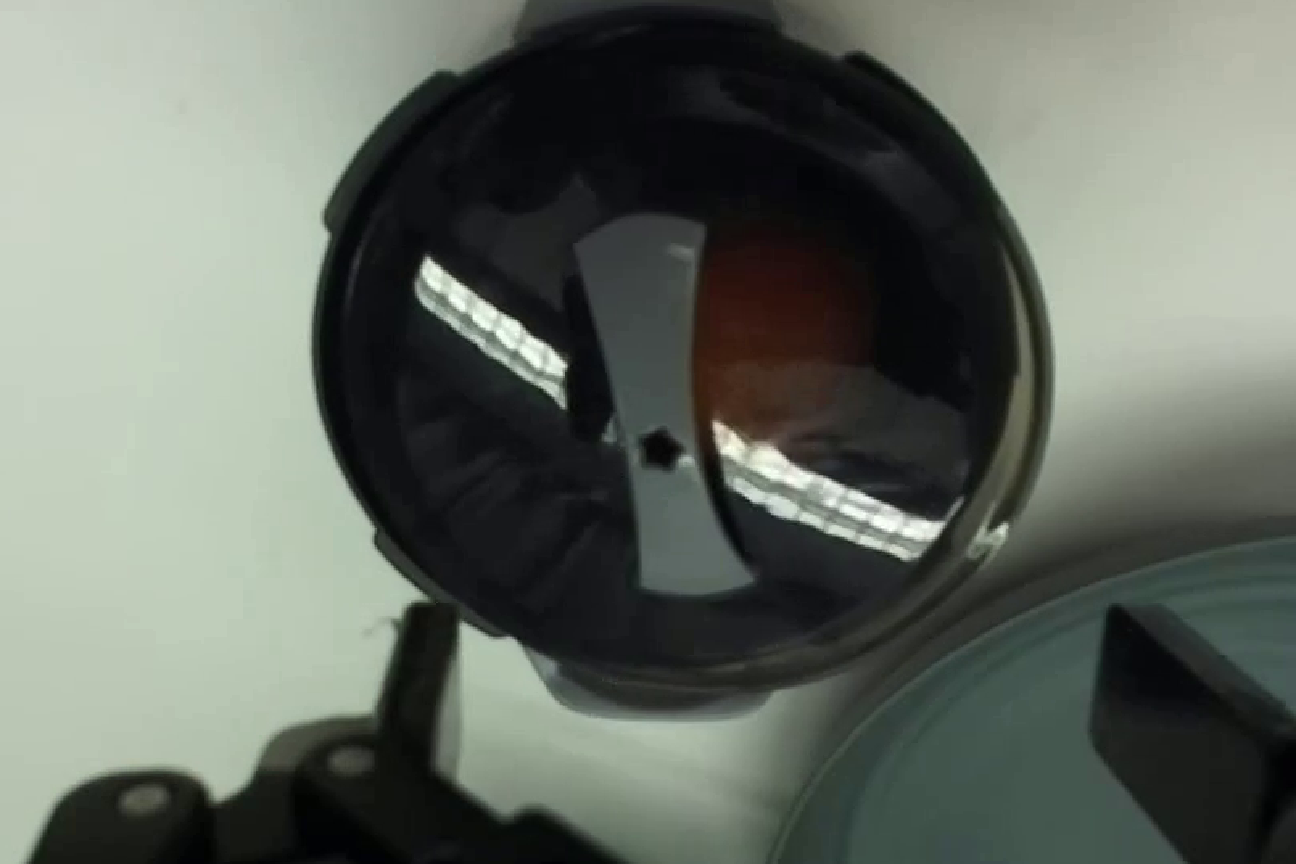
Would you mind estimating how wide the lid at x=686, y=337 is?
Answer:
Just about 116mm.
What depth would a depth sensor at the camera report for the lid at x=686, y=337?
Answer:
182mm or so.
